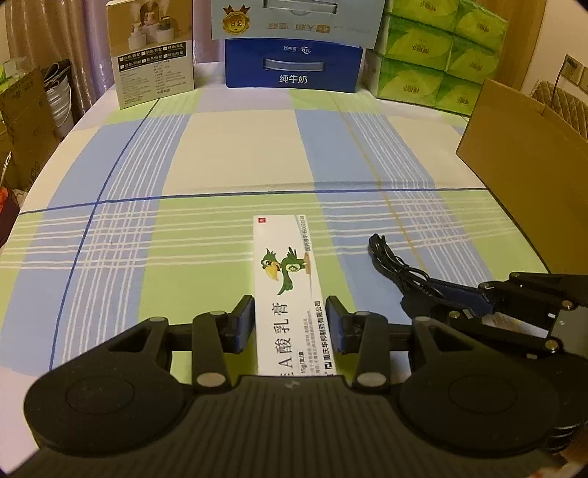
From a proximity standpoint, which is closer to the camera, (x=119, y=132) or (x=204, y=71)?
(x=119, y=132)

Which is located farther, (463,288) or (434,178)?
(434,178)

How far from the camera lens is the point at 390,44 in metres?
0.353

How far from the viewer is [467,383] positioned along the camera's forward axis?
0.165 feet

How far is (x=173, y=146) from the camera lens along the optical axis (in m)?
0.284

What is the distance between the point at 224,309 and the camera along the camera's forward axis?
169 mm

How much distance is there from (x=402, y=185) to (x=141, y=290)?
264 mm

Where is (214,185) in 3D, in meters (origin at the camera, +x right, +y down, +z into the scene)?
(-0.072, -0.047, 0.247)

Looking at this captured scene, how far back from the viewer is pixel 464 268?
20.7 cm

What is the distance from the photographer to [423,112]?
427 millimetres

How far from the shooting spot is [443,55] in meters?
0.360

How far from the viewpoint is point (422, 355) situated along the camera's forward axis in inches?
2.79

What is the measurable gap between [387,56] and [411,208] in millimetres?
304

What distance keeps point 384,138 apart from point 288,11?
0.247 meters

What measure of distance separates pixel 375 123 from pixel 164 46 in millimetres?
341

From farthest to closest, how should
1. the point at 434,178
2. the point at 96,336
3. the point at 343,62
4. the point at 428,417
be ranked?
the point at 343,62, the point at 434,178, the point at 96,336, the point at 428,417

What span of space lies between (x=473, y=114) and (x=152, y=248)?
1.335 feet

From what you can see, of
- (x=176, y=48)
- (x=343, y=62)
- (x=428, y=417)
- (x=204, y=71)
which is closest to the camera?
(x=428, y=417)

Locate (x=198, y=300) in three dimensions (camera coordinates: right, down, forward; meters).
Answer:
(-0.062, 0.043, 0.172)

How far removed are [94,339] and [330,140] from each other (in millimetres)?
313

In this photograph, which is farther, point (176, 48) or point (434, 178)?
point (176, 48)

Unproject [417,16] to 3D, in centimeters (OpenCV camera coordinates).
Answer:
(20.9, -36.3, 30.9)

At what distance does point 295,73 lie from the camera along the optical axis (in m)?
0.400
